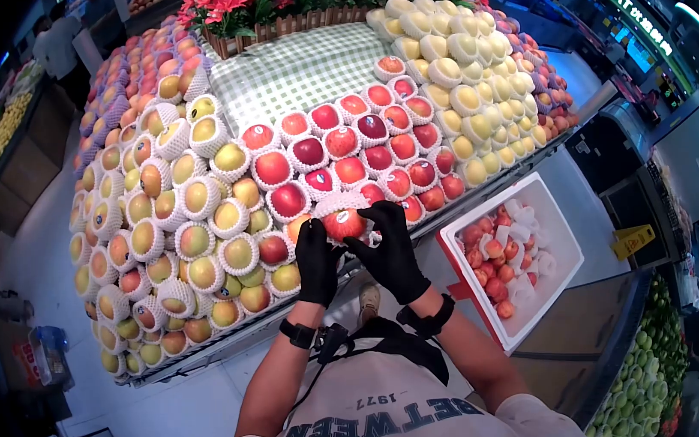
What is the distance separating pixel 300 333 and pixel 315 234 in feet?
0.516

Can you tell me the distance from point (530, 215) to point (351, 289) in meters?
1.002

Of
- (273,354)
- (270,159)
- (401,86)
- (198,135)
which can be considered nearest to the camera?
(273,354)

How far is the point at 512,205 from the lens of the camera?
0.974 meters

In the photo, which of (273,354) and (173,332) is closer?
(273,354)

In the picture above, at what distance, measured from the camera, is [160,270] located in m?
0.456

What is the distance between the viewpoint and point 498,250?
0.862 metres

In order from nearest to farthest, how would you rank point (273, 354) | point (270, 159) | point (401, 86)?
1. point (273, 354)
2. point (270, 159)
3. point (401, 86)

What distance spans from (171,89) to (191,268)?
44.8cm

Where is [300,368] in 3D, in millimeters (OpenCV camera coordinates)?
(-83, 237, 370)

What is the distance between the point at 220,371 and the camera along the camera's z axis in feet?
4.460

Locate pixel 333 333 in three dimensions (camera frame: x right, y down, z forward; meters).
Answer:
(-0.028, 0.182, 0.392)

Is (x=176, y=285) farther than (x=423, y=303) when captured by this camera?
Yes

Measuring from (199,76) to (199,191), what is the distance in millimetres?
300

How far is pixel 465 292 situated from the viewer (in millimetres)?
757

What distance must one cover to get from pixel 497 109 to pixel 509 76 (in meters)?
0.194

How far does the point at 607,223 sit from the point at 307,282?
305.2cm

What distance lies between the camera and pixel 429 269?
89.6 centimetres

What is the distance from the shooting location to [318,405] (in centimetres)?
31.2

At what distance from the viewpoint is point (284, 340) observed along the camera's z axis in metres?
0.372

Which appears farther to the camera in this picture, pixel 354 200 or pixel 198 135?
pixel 198 135

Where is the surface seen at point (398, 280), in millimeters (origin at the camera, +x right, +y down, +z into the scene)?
(74, 94, 390)

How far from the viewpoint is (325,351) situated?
0.392m
